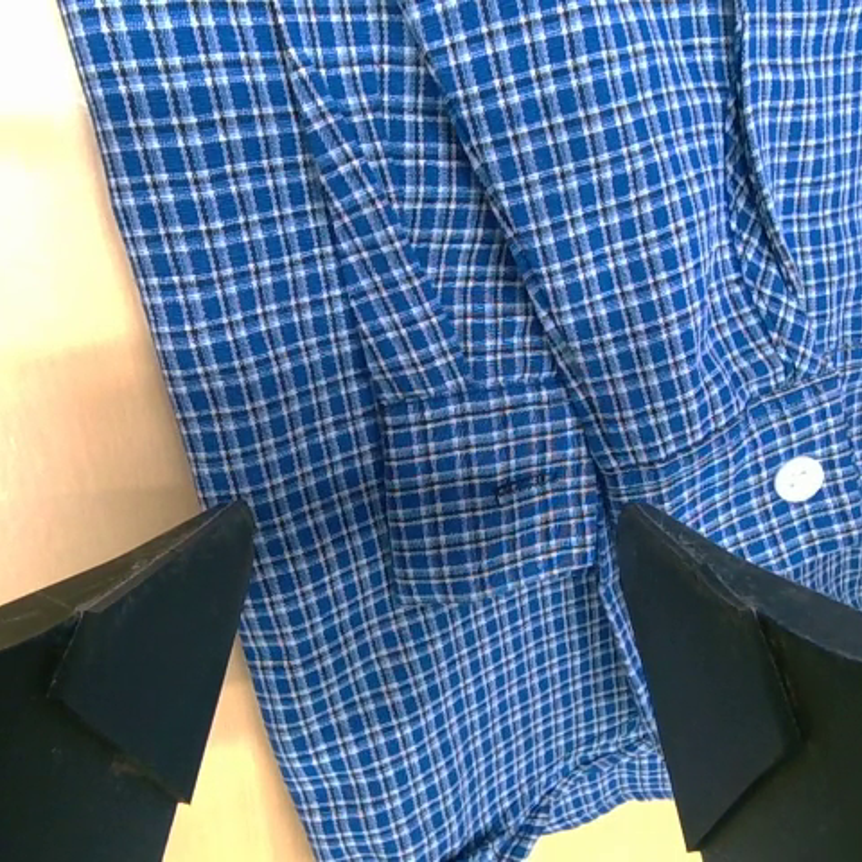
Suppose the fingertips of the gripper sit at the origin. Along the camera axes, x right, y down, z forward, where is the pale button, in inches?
3.8, -0.3, 1.4
